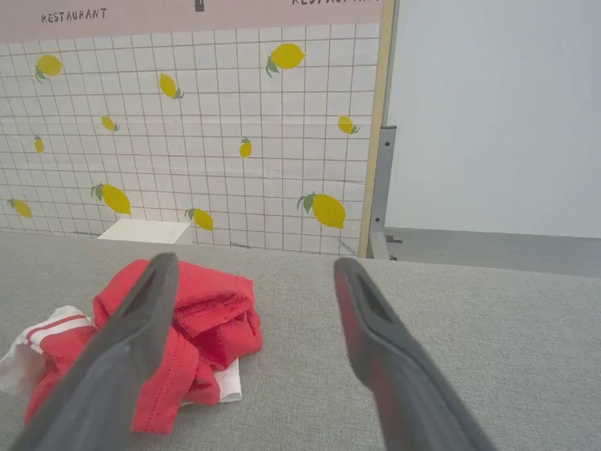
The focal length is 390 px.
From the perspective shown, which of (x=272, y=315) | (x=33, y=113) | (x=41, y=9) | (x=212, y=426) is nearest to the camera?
(x=212, y=426)

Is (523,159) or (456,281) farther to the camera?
(523,159)

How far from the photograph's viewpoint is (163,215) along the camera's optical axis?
1055 millimetres

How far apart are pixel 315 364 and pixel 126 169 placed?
34.36 inches

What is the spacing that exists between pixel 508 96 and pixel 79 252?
1012 millimetres

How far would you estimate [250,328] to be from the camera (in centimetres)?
31.4

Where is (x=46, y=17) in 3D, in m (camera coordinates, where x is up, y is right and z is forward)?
(0.494, -0.596, 0.840)

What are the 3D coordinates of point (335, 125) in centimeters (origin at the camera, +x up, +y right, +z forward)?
(22.4, 7.9, 89.9)

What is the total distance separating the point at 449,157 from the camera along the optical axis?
109.3cm

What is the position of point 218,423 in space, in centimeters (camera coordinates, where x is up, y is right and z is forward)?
(-14.1, -5.7, 27.0)

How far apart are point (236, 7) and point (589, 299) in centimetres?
77.8

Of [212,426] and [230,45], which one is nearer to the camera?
[212,426]

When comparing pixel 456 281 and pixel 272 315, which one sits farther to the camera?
pixel 456 281

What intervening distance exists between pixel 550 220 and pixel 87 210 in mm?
1298

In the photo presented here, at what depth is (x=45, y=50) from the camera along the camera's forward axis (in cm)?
87.6

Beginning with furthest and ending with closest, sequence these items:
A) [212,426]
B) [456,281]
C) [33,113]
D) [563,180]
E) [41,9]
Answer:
[563,180] → [33,113] → [41,9] → [456,281] → [212,426]

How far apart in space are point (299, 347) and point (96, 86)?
2.895ft

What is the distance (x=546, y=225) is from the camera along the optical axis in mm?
1153

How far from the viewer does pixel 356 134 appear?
90.3 centimetres

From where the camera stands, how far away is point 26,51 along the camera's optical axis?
34.65 inches

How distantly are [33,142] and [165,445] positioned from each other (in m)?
1.06

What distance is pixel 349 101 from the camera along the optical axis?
87.3cm

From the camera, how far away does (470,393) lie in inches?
12.17
